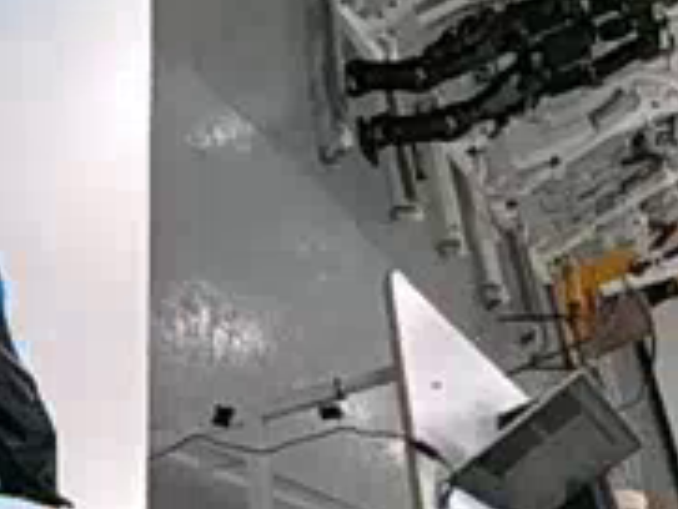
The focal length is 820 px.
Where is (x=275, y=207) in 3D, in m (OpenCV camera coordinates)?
(-0.216, -0.151, 2.687)

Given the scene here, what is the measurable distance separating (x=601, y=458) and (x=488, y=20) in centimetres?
216.4

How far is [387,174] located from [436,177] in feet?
1.779

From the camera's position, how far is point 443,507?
1065 millimetres

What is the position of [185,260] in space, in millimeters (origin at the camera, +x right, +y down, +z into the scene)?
(-407, 15, 2118)

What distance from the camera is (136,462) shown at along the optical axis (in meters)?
0.479

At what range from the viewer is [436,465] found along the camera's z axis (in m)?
1.069

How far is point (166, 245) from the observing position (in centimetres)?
206.6

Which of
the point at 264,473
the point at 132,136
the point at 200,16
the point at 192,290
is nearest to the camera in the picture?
the point at 132,136

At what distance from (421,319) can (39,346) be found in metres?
0.898

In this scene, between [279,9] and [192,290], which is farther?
[279,9]

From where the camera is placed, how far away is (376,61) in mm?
3369

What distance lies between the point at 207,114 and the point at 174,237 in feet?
1.791

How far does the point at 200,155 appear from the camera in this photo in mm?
2360

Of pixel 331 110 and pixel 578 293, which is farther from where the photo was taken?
pixel 578 293

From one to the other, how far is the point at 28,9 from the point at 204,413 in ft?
5.129

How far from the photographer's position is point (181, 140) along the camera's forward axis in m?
2.299

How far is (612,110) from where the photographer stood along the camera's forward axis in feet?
16.602

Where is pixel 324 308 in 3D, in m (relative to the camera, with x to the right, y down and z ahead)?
(-0.059, 0.186, 2.782)

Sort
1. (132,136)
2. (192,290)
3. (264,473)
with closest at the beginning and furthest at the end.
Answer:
(132,136) → (264,473) → (192,290)

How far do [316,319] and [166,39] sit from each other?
39.51 inches

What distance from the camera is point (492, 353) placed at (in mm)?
4381

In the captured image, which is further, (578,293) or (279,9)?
(578,293)
